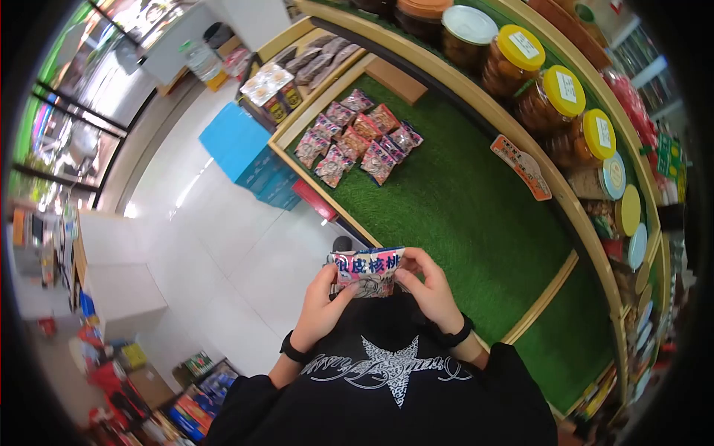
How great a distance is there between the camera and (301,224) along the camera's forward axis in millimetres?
1419

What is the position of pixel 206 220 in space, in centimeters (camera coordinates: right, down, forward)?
(-121.5, 2.1, 159.2)

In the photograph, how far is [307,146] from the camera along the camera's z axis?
2.379ft

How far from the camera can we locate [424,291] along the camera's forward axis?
0.952 ft

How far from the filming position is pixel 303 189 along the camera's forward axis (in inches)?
38.62

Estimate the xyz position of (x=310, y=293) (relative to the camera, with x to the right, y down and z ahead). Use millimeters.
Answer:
(-63, 107, 309)

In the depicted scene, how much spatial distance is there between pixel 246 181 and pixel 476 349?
3.005ft

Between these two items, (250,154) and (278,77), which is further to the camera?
(250,154)

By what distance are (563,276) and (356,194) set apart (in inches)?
35.38

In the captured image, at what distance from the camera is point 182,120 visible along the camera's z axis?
1.510 metres

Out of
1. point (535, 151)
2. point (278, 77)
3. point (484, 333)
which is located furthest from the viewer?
point (484, 333)

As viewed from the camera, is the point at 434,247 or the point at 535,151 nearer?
the point at 535,151

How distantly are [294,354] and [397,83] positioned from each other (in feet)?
2.703

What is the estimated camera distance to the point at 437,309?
286 mm

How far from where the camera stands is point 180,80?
162.5 centimetres

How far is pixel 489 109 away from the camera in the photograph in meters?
0.313

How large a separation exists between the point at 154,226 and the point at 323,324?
2223 mm

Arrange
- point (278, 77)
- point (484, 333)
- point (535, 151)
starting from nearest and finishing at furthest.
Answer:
point (535, 151) < point (278, 77) < point (484, 333)

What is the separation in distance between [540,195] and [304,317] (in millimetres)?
470

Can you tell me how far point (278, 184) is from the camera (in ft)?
3.407

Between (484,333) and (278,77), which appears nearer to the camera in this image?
(278,77)

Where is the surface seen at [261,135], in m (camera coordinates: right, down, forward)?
(-0.353, -0.312, 0.771)

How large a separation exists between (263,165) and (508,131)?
2.760ft
